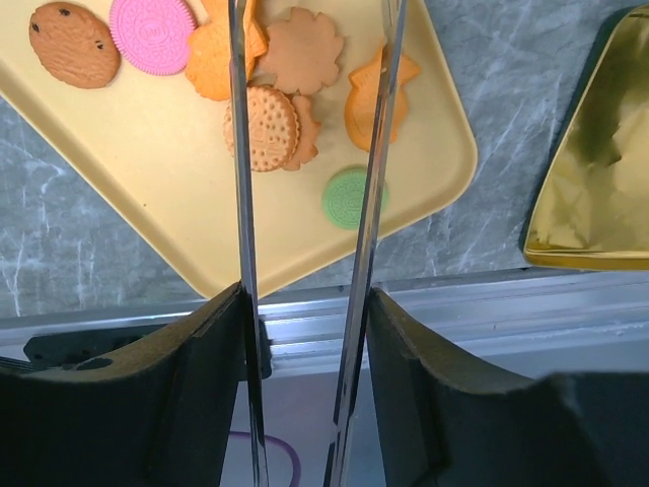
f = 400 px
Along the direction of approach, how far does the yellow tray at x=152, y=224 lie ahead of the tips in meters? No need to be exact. 0.10 meters
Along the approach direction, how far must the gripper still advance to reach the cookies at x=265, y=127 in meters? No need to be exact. 0.11 meters
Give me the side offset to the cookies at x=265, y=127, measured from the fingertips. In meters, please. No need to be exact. left 0.03 meters
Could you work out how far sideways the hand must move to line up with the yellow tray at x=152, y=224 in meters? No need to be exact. left 0.11 meters
